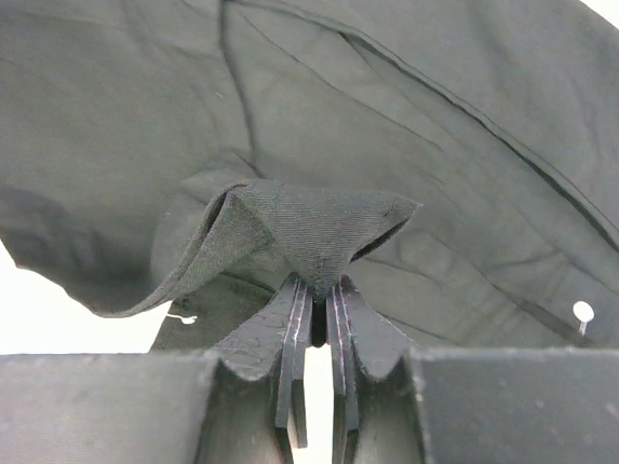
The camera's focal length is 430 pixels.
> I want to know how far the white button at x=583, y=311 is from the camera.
approximately 29.2 cm
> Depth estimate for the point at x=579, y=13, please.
approximately 25.2 cm
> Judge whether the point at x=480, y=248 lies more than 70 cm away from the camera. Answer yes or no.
no
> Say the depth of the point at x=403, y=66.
approximately 26.1 cm
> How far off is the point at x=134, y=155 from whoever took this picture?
approximately 28.0 cm
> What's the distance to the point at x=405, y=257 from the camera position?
approximately 30.1 cm
